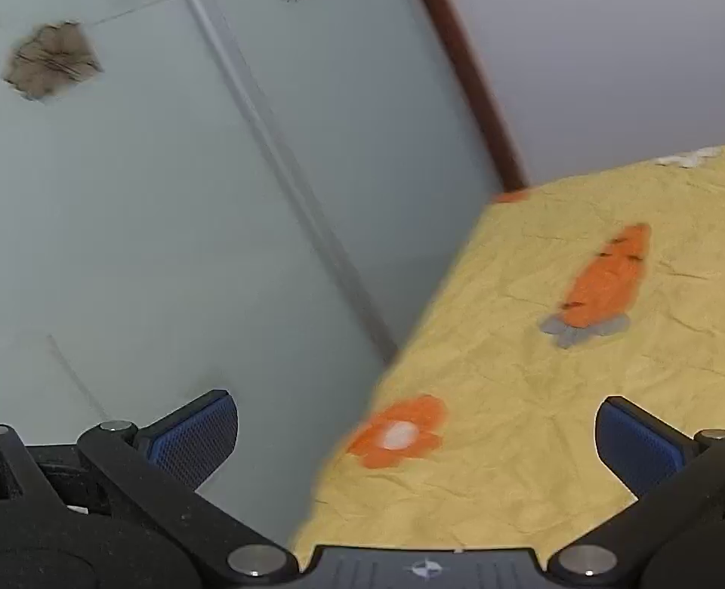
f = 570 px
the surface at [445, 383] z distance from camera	59.2 centimetres
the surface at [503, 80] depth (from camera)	147.2 centimetres
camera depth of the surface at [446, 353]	63.7 centimetres
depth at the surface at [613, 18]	122.5 centimetres
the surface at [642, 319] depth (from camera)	52.3 centimetres
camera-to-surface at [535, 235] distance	77.2 centimetres
